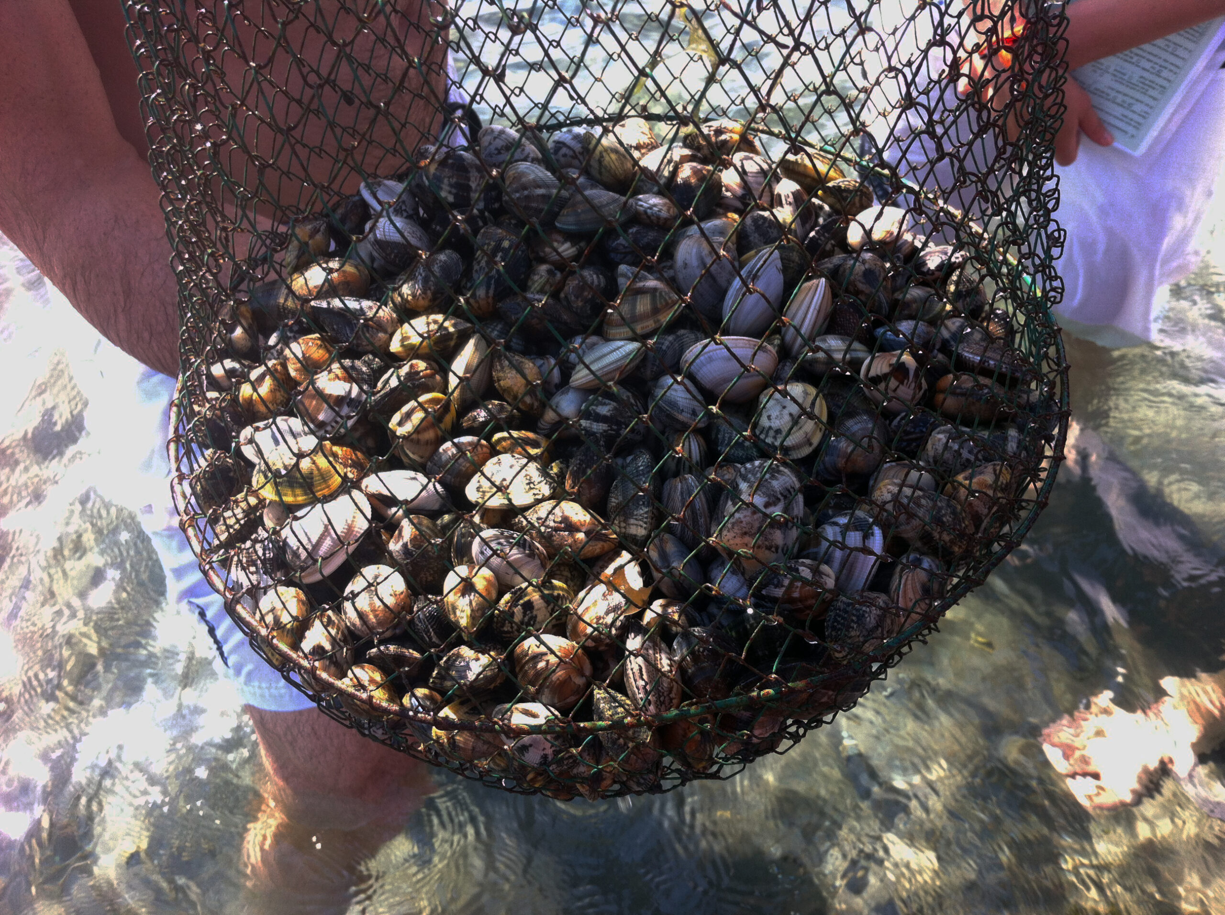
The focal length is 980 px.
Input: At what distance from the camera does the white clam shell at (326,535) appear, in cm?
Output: ~34 cm
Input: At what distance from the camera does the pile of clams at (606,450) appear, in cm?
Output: ~34 cm
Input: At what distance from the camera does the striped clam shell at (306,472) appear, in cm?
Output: ~35 cm
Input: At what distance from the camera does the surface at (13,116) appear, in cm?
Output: ~45 cm
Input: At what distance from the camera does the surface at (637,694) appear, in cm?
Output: ~31 cm
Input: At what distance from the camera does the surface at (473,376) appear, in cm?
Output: ~34 cm
